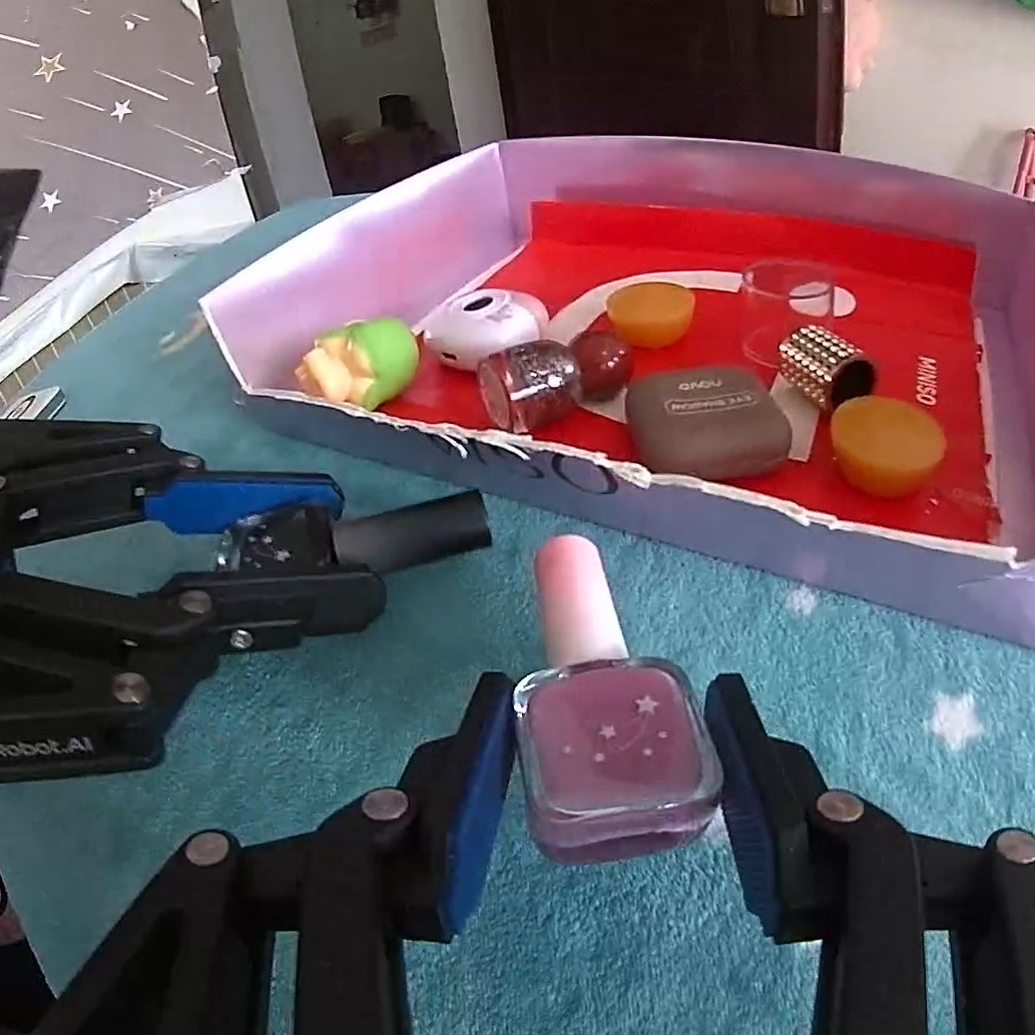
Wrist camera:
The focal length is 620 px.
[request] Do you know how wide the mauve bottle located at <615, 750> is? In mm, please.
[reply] 32
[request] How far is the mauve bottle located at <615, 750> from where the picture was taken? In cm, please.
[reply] 10.0
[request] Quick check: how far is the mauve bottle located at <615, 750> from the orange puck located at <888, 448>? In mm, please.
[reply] 123
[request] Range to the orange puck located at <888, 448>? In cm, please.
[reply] 16.7
